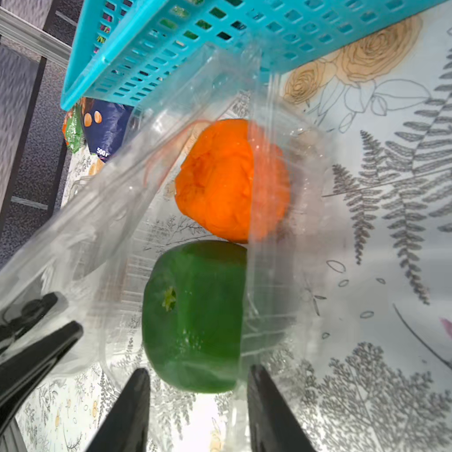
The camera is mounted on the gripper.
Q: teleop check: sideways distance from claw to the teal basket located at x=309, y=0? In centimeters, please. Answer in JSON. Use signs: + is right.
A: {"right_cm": 5.0}
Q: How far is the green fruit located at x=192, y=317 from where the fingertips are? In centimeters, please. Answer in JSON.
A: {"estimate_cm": 2.9}
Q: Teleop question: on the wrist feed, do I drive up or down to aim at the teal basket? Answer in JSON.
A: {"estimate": "up"}
